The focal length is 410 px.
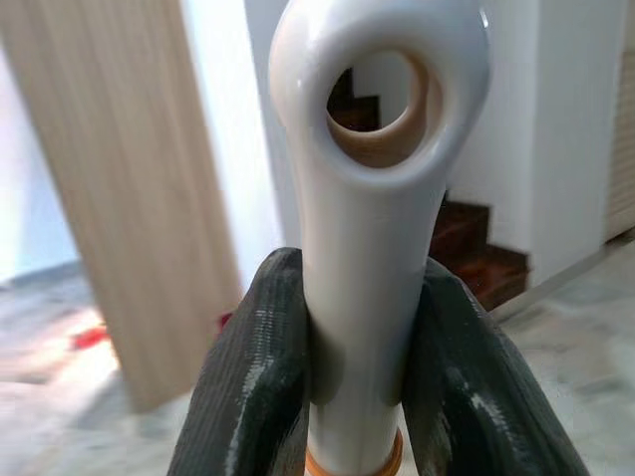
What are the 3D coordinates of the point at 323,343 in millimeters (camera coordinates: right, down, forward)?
(1, 18, 70)

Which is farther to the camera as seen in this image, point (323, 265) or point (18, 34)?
point (18, 34)

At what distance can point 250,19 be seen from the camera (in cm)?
85.4

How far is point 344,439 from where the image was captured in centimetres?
8.5

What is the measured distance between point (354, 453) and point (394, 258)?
0.05 metres

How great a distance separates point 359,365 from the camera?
0.07 metres

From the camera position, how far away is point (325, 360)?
0.237 ft

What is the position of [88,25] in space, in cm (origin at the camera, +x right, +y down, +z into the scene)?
(-56.7, -52.7, 100.5)

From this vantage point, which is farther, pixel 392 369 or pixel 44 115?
pixel 44 115

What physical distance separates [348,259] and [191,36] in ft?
4.03

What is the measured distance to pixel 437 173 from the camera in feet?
0.20

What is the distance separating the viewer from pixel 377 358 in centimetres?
7.1

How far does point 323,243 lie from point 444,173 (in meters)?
0.02

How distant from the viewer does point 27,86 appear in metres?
0.97

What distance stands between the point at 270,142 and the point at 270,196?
126mm

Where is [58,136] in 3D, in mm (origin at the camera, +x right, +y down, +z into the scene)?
(-648, -253, 1016)

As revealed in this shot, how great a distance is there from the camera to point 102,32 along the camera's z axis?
1.02 m

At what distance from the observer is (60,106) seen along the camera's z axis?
100.7 centimetres

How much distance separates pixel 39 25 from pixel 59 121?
0.22 metres

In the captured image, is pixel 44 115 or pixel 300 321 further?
pixel 44 115
